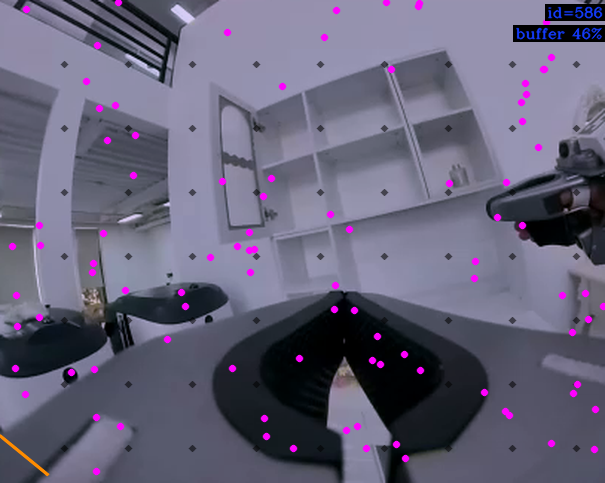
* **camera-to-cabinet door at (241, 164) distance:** 35.1 inches
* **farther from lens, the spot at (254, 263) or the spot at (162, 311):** the spot at (254, 263)
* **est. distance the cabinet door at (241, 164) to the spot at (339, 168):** 19.4 inches
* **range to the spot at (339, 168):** 42.8 inches
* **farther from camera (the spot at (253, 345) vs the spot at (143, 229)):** the spot at (143, 229)
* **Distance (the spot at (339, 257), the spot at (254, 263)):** 24.4 inches
